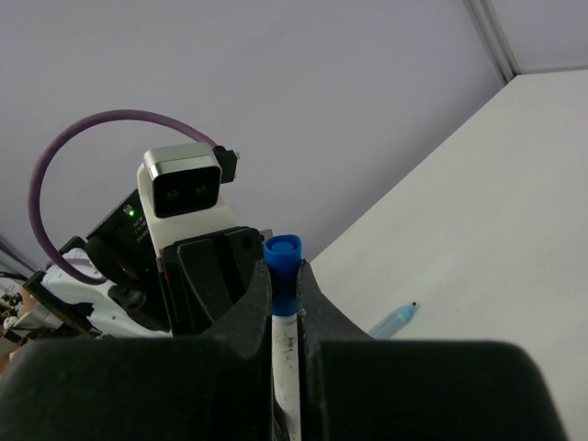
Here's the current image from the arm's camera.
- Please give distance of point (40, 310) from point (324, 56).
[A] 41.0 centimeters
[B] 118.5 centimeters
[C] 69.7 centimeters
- [C] 69.7 centimeters
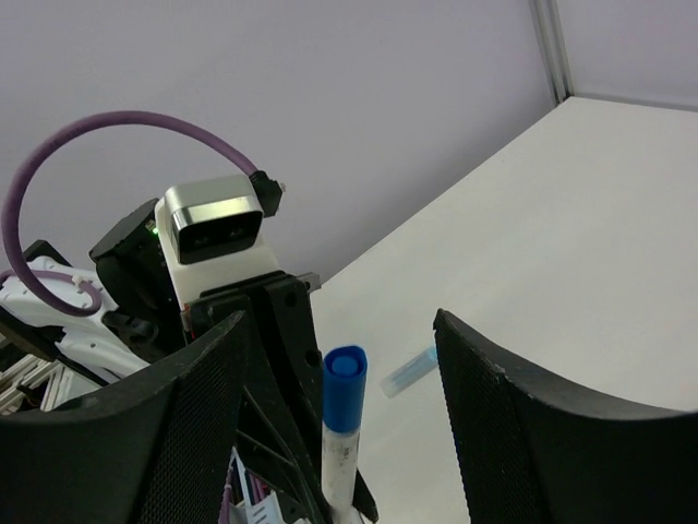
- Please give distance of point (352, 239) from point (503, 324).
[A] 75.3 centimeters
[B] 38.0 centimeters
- [B] 38.0 centimeters
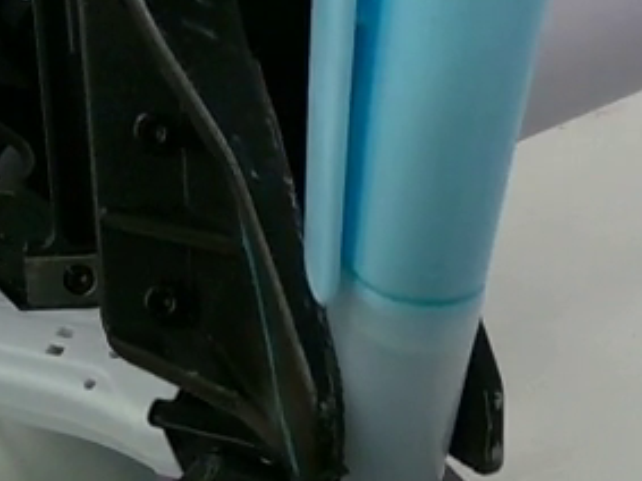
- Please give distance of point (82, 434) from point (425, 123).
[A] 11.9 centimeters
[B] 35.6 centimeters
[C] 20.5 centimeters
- [B] 35.6 centimeters
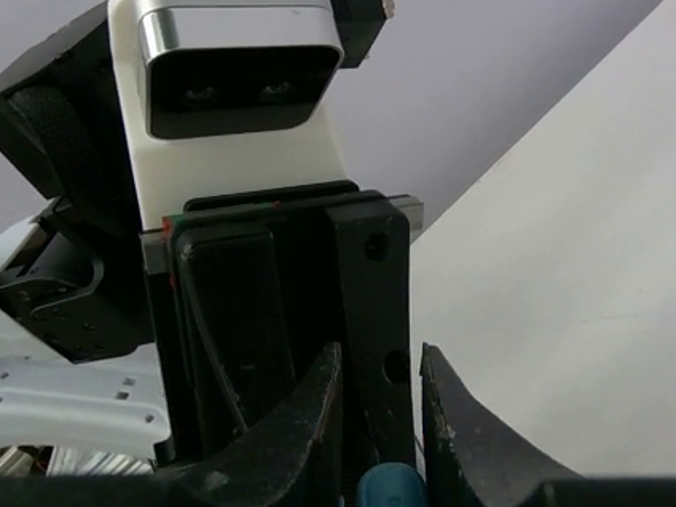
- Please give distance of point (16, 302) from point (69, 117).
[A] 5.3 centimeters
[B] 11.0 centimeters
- [B] 11.0 centimeters
